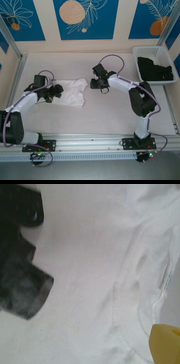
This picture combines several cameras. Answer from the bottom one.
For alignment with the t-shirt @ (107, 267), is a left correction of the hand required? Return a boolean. False
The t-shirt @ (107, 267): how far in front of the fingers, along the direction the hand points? The remaining forward travel before the fingers are even with the t-shirt @ (107, 267) is 0.111 m.
